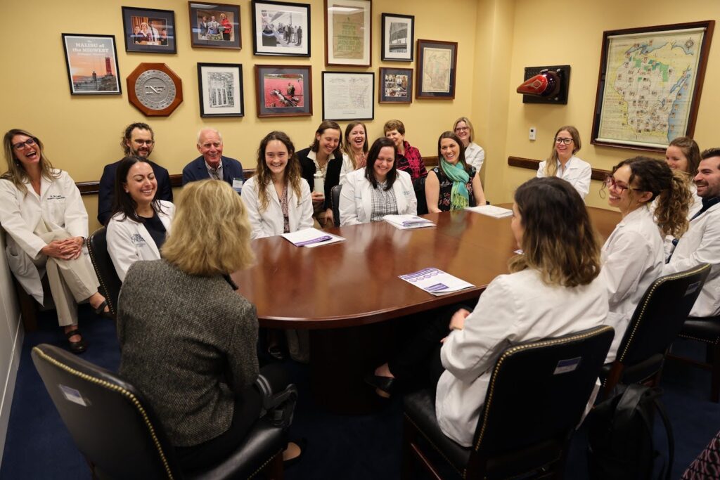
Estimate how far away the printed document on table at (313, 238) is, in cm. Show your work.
Opposite edges: (281, 235), (344, 239)
Physical size ≈ 33.8 cm
Size in pixels = √((344 − 281)² + (239 − 235)²) = 63 px
Focal length ≈ 480 px
Depth = focal length × physical size ÷ size in pixels = 480 × 33.8 ÷ 63 = 257.5 cm
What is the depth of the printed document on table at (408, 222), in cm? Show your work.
Opposite edges: (386, 222), (432, 221)
Physical size ≈ 28.1 cm
Size in pixels = √((432 − 386)² + (222 − 221)²) = 46 px
Depth = focal length × physical size ÷ size in pixels = 480 × 28.1 ÷ 46 = 293.2 cm
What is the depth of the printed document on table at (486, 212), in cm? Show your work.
Opposite edges: (468, 207), (508, 216)
Physical size ≈ 28.5 cm
Size in pixels = √((508 − 468)² + (216 − 207)²) = 41 px
Depth = focal length × physical size ÷ size in pixels = 480 × 28.5 ÷ 41 = 333.7 cm
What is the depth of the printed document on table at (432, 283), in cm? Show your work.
Opposite edges: (399, 276), (474, 286)
Physical size ≈ 30.9 cm
Size in pixels = √((474 − 399)² + (286 − 276)²) = 76 px
Depth = focal length × physical size ÷ size in pixels = 480 × 30.9 ÷ 76 = 195.2 cm
